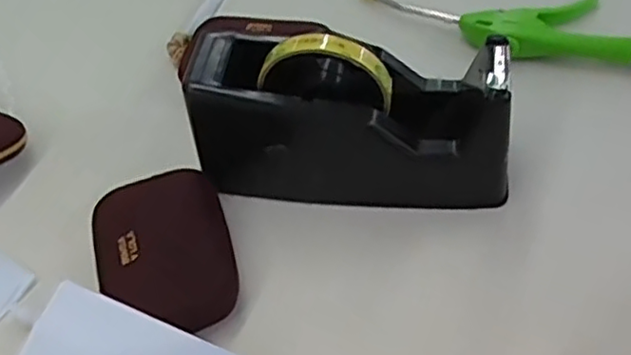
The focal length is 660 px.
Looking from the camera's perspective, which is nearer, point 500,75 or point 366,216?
point 500,75

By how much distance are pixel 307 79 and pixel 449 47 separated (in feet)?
0.560

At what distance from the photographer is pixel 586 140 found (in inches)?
19.34

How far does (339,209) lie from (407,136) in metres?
0.074

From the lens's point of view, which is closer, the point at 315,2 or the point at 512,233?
the point at 512,233

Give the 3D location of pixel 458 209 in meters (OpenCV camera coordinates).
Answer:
(0.093, 0.021, 0.431)

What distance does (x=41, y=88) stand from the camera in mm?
519

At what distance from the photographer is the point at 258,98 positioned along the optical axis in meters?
0.395

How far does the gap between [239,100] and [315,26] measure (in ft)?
0.464

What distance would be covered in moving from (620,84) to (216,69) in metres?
0.297

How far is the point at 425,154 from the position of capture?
0.402 m

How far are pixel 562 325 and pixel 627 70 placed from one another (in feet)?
0.632

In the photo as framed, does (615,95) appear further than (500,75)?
Yes

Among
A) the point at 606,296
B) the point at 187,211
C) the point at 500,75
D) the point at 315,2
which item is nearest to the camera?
the point at 500,75

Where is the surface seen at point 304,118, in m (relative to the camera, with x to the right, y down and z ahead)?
(-0.007, -0.035, 0.399)

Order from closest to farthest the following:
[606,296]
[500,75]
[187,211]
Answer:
[500,75]
[187,211]
[606,296]

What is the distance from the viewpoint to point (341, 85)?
407 mm

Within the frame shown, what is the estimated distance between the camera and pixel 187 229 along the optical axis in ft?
1.349

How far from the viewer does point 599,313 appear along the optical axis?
467 mm

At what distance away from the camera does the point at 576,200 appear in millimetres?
488

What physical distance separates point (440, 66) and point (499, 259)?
0.559ft

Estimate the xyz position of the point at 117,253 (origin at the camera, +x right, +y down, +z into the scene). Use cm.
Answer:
(-12.0, 4.6, 40.6)

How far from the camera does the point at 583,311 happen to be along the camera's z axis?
46.5 centimetres
